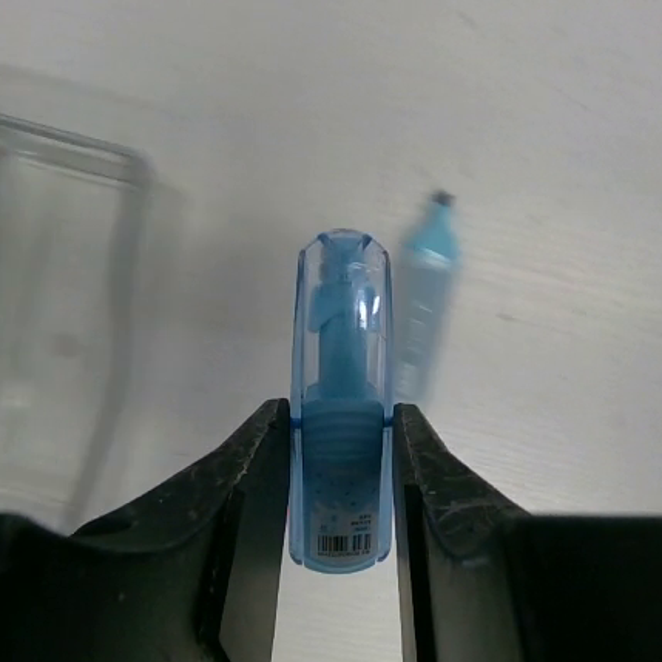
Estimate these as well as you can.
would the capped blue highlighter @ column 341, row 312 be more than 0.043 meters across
No.

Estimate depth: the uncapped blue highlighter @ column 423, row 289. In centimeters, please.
24.9 centimeters.

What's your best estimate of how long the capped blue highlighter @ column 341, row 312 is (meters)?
0.083 meters.

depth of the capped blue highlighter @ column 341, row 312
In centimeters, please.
13.5 centimeters.

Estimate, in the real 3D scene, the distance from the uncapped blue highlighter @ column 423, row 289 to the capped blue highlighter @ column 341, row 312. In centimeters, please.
11.9 centimeters.

